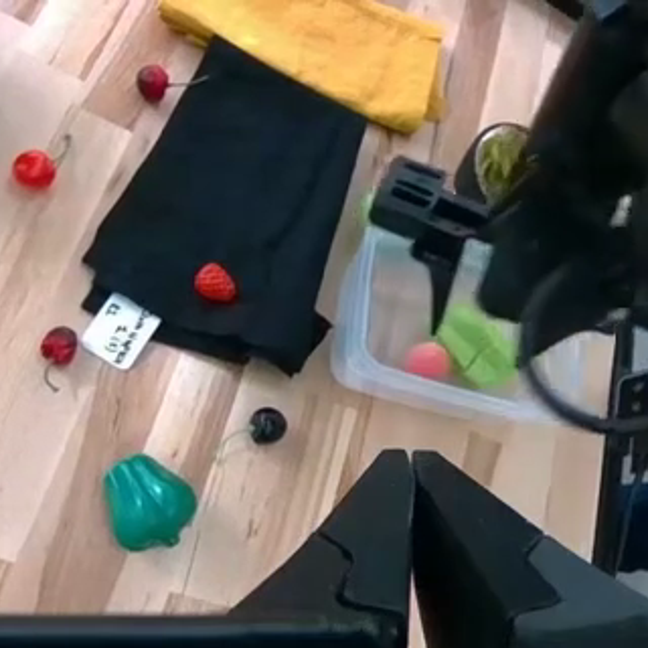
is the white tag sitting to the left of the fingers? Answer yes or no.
Yes.

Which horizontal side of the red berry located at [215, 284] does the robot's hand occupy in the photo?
Right.

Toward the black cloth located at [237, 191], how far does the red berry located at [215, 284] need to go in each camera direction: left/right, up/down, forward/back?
Right: 0.007 metres, up: 0.074 metres, forward: 0.041 metres.

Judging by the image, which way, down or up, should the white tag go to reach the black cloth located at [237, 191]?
Up.

